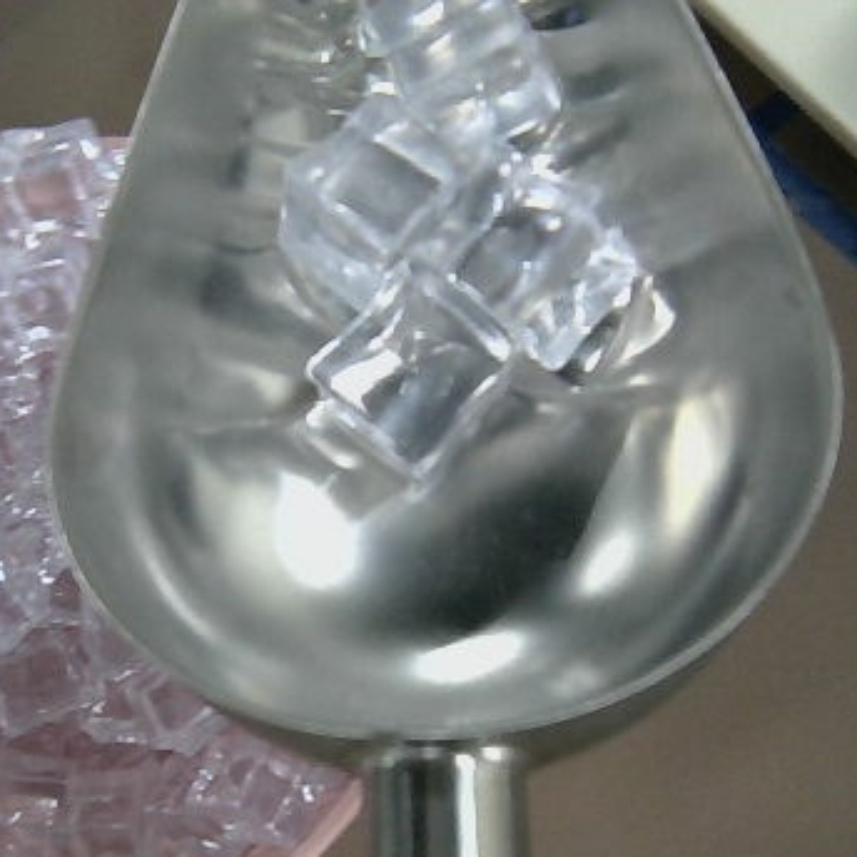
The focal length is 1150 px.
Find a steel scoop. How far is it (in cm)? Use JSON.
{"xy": [439, 634], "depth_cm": 13.3}
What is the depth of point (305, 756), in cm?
13.6
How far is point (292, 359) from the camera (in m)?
0.14
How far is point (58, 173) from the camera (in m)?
0.28
